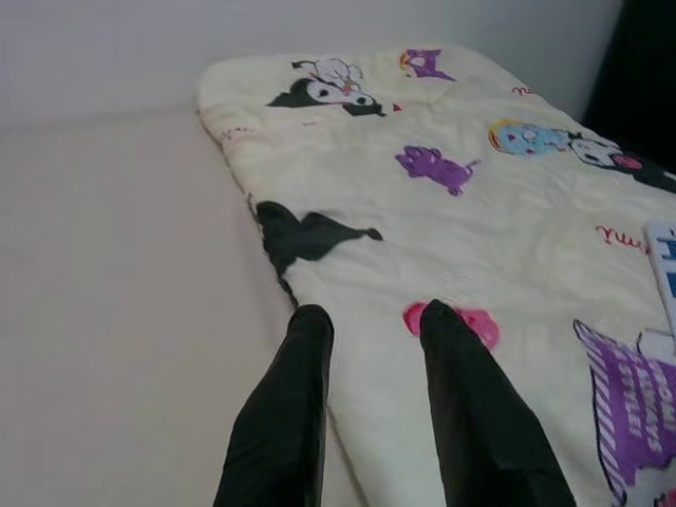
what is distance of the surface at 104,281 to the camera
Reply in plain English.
The z-distance from the camera to the surface at 104,281 is 470mm.
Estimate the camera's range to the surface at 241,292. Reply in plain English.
The depth of the surface at 241,292 is 455mm.
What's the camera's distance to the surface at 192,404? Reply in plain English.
Along the camera's viewing axis, the surface at 192,404 is 358mm out.
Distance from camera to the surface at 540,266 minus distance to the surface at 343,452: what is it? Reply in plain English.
Taking the surface at 343,452 as the reference, the surface at 540,266 is farther away by 111mm.
